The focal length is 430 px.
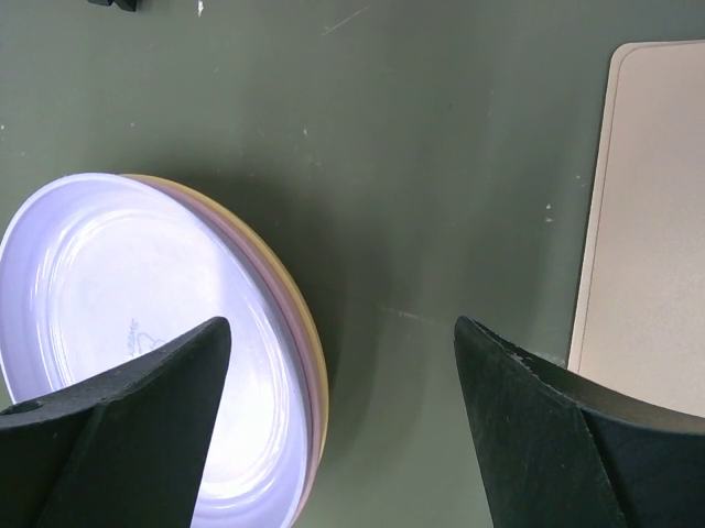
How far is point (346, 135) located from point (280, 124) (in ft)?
0.107

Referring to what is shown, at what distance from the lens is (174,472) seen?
10.1 cm

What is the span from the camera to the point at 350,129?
18.8 cm

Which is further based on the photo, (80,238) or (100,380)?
(80,238)

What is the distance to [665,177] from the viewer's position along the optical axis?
0.151m

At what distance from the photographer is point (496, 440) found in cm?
10.9

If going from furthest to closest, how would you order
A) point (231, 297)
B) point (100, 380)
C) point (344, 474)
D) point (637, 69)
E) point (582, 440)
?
point (344, 474), point (231, 297), point (637, 69), point (100, 380), point (582, 440)

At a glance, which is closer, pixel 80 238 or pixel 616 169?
pixel 616 169

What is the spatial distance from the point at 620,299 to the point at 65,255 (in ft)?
0.870

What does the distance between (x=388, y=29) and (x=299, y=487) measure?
191mm

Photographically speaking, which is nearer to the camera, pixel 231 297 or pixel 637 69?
pixel 637 69

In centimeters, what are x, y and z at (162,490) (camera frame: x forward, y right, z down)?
(9.5, -4.2, 5.0)

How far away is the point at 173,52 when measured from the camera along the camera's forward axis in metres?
0.208

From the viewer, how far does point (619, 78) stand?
15.0cm

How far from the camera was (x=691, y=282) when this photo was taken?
0.506 feet

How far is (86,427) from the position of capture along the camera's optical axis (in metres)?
0.067

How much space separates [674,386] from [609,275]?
0.160 feet

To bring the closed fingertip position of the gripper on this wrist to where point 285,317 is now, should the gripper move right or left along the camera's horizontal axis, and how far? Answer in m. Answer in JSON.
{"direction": "left", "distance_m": 0.022}

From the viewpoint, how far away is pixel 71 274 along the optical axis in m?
0.234

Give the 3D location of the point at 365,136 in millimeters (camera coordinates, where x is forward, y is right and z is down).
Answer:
(186, 6, -57)

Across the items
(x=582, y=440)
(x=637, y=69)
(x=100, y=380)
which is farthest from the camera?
(x=637, y=69)

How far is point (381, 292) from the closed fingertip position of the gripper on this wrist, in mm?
54

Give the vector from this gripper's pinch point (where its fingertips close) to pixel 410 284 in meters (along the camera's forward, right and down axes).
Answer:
(0.045, 0.030, -0.013)

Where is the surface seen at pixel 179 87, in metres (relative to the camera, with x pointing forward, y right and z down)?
(0.211, -0.086, -0.089)

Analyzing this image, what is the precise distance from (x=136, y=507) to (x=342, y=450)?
15.4 centimetres

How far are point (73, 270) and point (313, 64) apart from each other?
0.169m

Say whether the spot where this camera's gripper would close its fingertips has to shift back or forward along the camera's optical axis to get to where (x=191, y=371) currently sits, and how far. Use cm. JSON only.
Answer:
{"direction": "back", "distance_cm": 3.8}
